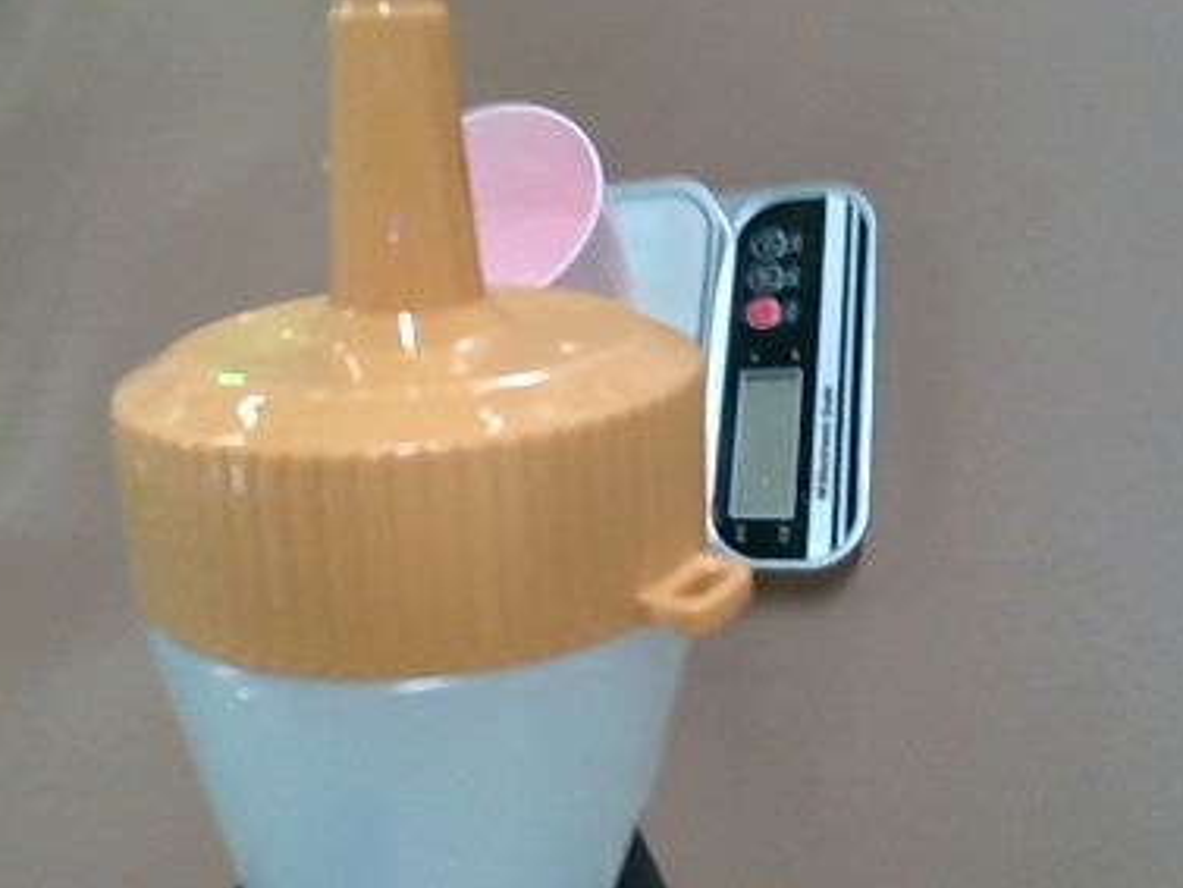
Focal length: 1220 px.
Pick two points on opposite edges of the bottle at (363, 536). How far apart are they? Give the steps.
Actual size ≈ 5.0 cm
Edge pixels: (138, 587), (702, 461)
Size in pixels = √((702 − 138)² + (587 − 461)²) = 578 px
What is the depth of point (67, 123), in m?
0.662
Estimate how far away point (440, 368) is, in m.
0.099
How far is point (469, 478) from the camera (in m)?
0.093
